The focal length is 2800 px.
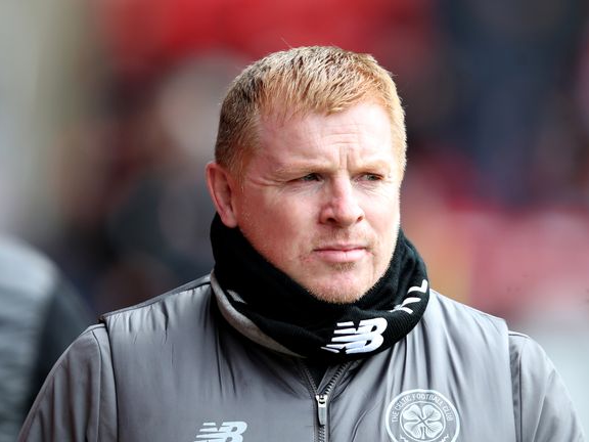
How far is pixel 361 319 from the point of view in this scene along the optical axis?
19.3ft

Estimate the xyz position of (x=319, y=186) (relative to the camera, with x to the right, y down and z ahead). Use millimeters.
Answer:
(53, -72, 5898)

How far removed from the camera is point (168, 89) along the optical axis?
1538cm

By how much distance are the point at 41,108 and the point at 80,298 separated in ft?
6.28

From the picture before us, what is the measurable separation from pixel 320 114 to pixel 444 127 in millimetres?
9852

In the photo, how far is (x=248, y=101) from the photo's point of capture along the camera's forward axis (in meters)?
6.11

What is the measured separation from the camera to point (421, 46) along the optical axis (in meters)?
15.8

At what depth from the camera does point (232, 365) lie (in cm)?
600

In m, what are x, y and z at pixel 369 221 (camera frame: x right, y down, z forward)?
(0.16, 0.00, 5.87)

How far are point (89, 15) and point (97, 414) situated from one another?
34.7 ft

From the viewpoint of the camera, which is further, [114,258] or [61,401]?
[114,258]

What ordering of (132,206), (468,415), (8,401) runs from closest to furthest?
1. (468,415)
2. (8,401)
3. (132,206)

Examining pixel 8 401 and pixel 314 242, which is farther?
pixel 8 401

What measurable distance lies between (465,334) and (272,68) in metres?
0.72

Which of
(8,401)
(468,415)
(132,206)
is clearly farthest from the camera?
(132,206)

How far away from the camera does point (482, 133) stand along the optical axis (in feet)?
51.9

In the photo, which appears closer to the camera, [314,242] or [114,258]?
[314,242]

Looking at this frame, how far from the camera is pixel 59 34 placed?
53.5 feet

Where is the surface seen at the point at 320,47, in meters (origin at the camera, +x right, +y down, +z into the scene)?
(0.06, -0.39, 6.27)

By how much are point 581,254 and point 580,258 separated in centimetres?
4

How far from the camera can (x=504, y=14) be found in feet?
52.3

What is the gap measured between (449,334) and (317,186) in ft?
1.66

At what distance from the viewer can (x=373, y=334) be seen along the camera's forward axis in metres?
5.88
